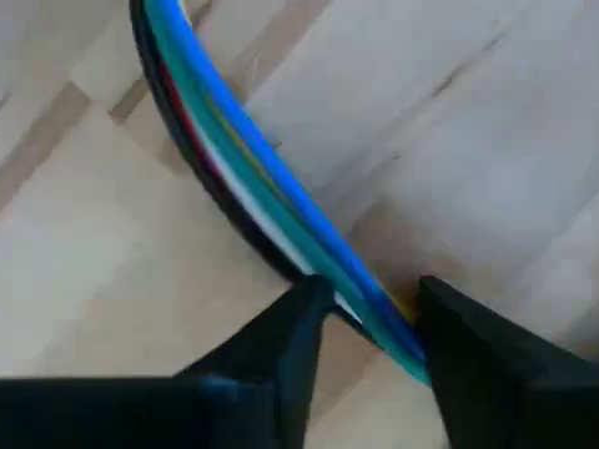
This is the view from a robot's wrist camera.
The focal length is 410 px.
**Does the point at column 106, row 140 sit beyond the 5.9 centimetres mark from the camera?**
Yes.

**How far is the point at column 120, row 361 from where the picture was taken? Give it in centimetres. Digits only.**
10.7

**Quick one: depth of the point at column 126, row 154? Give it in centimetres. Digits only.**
9.9

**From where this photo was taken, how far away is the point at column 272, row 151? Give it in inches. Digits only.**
3.4

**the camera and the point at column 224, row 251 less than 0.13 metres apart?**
Yes.

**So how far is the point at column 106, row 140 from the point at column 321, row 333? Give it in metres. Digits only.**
0.069

